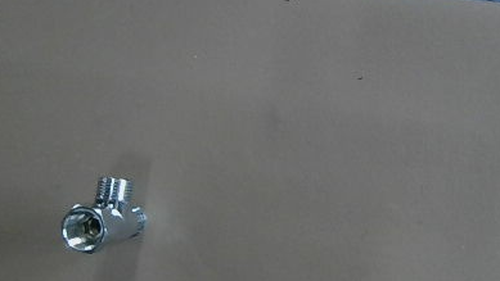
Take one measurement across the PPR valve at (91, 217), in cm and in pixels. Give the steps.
Real size ≈ 4.2 cm
Opposite edges: (62, 229), (130, 202)
Apparent size = √((130 − 62)² + (229 − 202)²) = 73 px
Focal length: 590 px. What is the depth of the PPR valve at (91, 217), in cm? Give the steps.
Distance from the camera = focal length × real size ÷ apparent size = 590 × 4.2 ÷ 73 = 33.9 cm
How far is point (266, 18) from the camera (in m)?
0.363
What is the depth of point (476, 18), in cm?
35.0
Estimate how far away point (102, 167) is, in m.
0.372
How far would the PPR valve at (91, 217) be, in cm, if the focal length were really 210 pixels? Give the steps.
Distance from the camera = focal length × real size ÷ apparent size = 210 × 4.2 ÷ 73 = 12.1 cm
